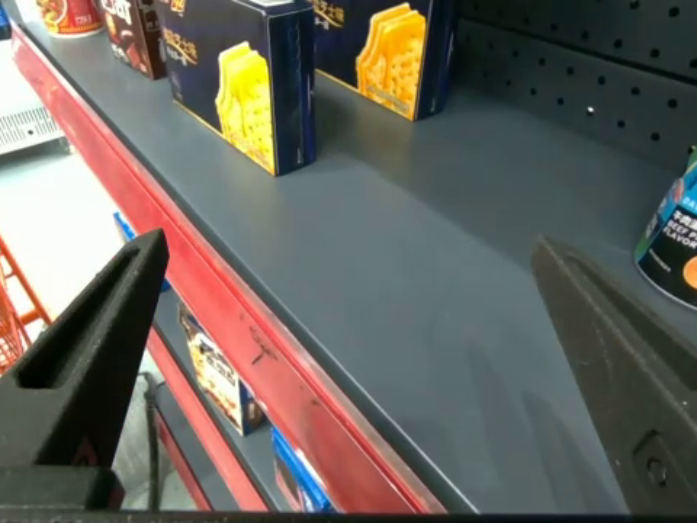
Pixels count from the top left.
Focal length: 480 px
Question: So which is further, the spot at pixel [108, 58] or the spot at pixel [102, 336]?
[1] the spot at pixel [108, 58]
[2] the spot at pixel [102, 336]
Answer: 1

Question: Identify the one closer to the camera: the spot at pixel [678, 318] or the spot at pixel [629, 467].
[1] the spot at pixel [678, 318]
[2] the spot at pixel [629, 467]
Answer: 2

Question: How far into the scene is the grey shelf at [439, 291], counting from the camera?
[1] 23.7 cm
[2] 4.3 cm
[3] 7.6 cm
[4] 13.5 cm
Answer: 1

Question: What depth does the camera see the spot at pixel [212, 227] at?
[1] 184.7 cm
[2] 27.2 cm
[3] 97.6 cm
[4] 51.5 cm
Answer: 2

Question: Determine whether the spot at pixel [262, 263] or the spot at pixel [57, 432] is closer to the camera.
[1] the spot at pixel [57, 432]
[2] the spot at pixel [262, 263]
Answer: 1

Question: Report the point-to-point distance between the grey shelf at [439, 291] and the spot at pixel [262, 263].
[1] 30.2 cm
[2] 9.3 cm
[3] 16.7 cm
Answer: 2

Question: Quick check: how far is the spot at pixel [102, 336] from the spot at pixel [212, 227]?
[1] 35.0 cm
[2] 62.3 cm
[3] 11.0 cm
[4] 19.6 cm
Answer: 4

